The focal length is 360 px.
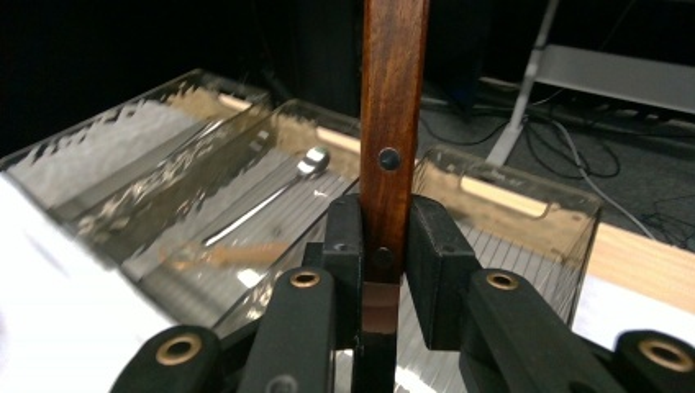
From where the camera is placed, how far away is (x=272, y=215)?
40.0 cm

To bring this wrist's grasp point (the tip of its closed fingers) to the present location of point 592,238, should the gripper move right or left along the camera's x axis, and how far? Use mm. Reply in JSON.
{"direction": "right", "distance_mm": 177}

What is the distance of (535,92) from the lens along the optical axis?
1736 mm

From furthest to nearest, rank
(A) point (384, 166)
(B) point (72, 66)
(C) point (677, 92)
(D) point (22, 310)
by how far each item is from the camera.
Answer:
(C) point (677, 92) → (B) point (72, 66) → (D) point (22, 310) → (A) point (384, 166)

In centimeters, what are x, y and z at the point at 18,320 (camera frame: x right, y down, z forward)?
(-30.3, 11.4, 32.7)

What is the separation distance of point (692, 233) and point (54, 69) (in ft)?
6.239

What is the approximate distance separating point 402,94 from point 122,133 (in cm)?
49.7

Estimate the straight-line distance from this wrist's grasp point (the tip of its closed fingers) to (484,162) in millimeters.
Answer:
258

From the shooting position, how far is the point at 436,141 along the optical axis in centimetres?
164.3

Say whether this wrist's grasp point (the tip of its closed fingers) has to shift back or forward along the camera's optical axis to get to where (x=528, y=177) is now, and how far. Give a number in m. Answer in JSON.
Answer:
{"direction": "forward", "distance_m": 0.208}

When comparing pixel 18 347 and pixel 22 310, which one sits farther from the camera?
pixel 22 310

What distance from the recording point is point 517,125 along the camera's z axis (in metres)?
1.583

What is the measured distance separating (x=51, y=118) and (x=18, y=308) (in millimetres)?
685

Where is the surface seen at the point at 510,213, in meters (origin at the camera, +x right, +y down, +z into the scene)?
(0.160, 0.017, 0.349)

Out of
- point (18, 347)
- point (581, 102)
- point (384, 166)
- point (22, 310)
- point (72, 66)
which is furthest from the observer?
point (581, 102)

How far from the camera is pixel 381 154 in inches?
3.10

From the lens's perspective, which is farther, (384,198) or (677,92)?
(677,92)

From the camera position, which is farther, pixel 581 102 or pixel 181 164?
pixel 581 102

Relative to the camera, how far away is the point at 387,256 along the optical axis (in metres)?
0.087

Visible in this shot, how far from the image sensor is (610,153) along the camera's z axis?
1.493 metres

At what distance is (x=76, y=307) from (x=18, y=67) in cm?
71.6

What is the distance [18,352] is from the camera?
0.305 m

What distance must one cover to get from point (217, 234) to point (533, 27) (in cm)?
172.2

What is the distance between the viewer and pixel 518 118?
157.3 cm

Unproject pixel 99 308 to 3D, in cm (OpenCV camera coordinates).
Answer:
(-23.2, 10.5, 33.0)

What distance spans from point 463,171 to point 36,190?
1.558 ft

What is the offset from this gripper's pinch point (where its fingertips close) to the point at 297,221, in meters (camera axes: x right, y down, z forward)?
(-0.063, 0.021, 0.278)
